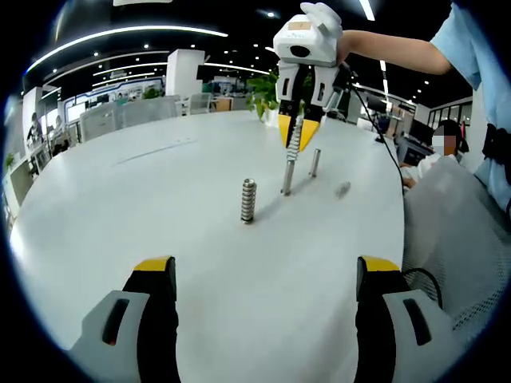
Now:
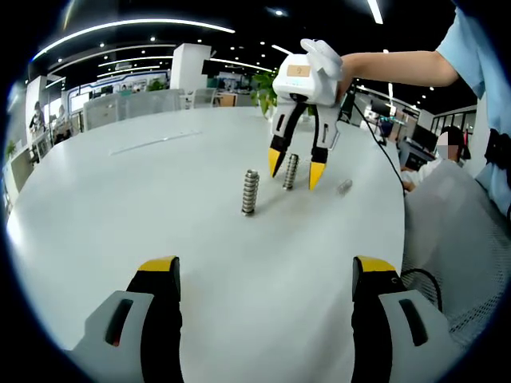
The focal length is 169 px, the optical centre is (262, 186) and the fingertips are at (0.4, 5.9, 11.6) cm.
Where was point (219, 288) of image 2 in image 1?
[220, 295]
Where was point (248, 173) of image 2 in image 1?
[245, 183]
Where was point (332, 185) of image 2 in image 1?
[330, 188]
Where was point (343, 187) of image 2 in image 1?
[341, 189]
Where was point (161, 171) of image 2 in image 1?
[160, 181]
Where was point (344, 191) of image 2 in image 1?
[342, 193]
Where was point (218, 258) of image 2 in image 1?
[218, 266]
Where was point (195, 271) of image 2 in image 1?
[195, 279]
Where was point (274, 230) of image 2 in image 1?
[273, 237]
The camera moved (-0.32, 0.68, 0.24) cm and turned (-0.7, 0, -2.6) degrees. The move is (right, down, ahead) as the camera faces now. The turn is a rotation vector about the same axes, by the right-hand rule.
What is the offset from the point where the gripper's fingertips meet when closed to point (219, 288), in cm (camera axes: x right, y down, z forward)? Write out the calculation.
Same point in image 1: (220, 295)
Lens distortion: too large to triangulate
Depth: about 12.2 cm
Right of the camera: about -3.6 cm
Down from the camera: about 8.7 cm
From the fingertips = (right, down, depth) - fingertips = (-3.6, 8.7, 12.2) - (0.4, 5.9, 11.6) = (-4.0, 2.8, 0.6) cm
Between the fingers? no
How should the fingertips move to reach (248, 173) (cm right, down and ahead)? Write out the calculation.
Same point in image 1: (245, 183)
Lens distortion: small
Corrected for the turn = (245, 183) rotated by (0.7, 0, 2.6) degrees = (245, 180)
Disparity in y = 180 - 173 = 7 px, too small to triangulate
Depth: about 17.8 cm
Right of the camera = (x - centre x) * depth / focal length = (248 - 262) * 17.8 / 169 = -1.5 cm
Down from the camera = (y - centre y) * depth / focal length = (173 - 186) * 17.8 / 169 = -1.4 cm
From the fingertips = (right, down, depth) - fingertips = (-1.5, -1.4, 17.8) - (0.4, 5.9, 11.6) = (-1.9, -7.3, 6.2) cm
Between the fingers? no
